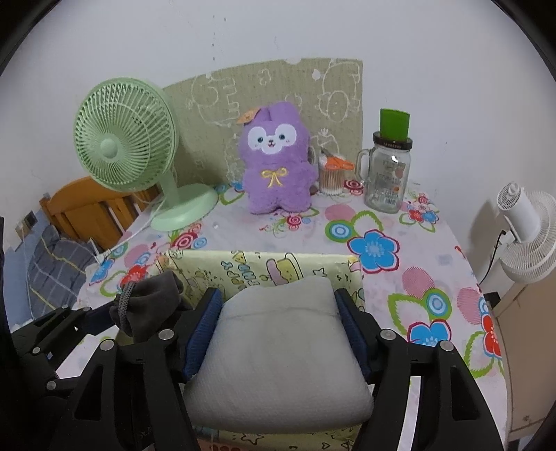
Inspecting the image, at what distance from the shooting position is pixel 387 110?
0.880ft

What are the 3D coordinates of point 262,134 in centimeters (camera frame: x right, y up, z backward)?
(-2.4, 19.0, -35.9)

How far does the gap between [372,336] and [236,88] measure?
1.576 ft

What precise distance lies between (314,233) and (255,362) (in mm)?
295

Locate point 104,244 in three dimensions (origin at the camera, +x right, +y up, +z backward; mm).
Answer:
(-786, -30, -745)

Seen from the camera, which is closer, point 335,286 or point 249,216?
point 335,286

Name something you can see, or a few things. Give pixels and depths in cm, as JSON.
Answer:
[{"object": "purple plush toy", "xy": [274, 162], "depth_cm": 35.7}]

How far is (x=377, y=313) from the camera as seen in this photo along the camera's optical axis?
0.742 ft

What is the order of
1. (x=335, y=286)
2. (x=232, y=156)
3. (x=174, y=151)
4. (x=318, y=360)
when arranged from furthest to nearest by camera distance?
1. (x=232, y=156)
2. (x=174, y=151)
3. (x=335, y=286)
4. (x=318, y=360)

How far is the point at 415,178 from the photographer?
17.43 inches

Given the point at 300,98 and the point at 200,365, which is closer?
the point at 200,365

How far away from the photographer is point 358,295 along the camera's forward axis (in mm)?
146

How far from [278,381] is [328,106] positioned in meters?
0.46

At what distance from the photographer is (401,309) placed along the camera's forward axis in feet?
0.73

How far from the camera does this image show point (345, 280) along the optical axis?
179mm

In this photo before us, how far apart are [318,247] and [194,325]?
0.27m

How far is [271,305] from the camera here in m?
0.10

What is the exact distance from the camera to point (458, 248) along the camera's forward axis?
0.897ft
